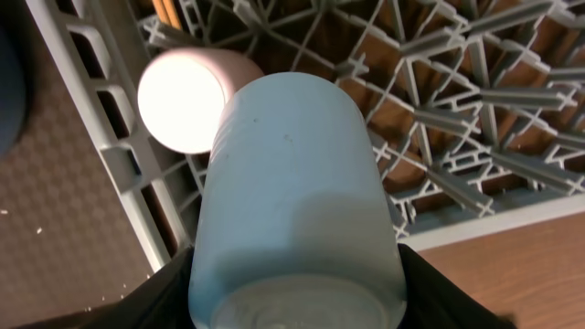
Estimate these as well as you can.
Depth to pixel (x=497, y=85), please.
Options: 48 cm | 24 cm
24 cm
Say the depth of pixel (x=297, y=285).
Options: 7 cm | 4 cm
7 cm
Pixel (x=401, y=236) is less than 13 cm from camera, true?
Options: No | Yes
No
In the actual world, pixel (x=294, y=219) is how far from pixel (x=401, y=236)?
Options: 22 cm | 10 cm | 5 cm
22 cm
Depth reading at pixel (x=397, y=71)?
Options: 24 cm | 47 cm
24 cm
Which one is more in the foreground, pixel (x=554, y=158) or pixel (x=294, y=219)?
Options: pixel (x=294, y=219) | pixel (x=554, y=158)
pixel (x=294, y=219)
